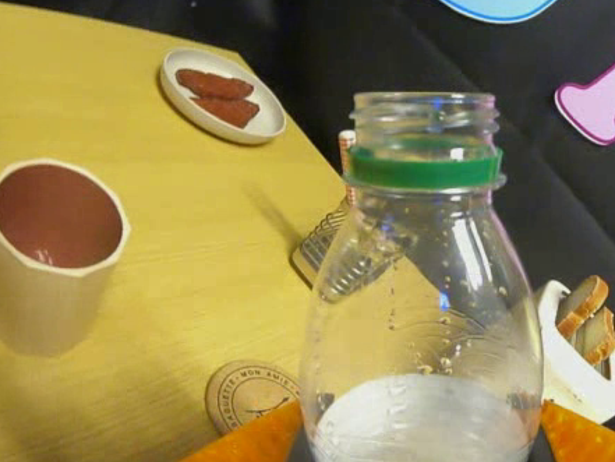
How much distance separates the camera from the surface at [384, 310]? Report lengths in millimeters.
approx. 86 millimeters

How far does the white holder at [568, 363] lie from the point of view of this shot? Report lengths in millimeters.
approx. 292 millimeters

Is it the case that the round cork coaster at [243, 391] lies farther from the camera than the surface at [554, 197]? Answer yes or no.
no

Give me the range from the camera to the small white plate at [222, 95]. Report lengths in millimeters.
approx. 601 millimeters

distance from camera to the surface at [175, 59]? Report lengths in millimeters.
approx. 598 millimeters

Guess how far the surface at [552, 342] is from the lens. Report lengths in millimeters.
approx. 303 millimeters

